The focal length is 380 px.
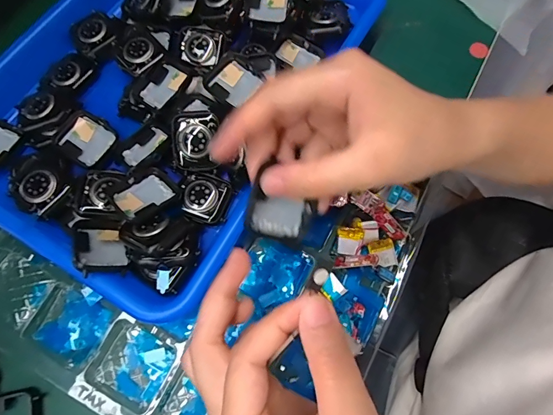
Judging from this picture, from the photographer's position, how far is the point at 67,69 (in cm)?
31.3

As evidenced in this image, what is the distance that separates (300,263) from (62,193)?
0.176 m

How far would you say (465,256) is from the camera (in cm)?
36.9

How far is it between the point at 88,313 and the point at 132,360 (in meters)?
0.048

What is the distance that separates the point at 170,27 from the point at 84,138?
4.63 inches

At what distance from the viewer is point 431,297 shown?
36.8 centimetres

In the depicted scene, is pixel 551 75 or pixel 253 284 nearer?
pixel 253 284

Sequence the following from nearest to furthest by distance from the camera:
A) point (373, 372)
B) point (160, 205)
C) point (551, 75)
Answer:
point (160, 205), point (373, 372), point (551, 75)

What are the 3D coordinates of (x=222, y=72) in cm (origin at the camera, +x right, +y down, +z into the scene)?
(-4.2, -10.5, 29.2)

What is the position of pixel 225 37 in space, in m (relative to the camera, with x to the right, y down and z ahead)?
(-0.042, -0.140, 0.308)

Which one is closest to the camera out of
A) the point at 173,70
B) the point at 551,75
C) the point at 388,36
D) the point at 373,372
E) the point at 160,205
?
the point at 160,205

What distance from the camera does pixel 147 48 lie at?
1.000 feet

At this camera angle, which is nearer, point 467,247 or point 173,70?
point 173,70

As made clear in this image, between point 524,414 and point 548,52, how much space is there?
2.326 feet

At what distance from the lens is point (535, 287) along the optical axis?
27.0 centimetres

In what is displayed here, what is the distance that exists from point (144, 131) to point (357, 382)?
237 mm

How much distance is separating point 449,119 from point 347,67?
0.222ft

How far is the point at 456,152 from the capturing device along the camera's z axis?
0.197 metres

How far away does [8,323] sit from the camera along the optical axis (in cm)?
27.2

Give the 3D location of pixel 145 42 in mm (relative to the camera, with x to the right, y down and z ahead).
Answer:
(-107, -134, 305)

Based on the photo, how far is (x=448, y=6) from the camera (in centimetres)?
34.4

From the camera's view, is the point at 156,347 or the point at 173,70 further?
the point at 173,70

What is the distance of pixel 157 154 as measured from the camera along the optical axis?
0.274m
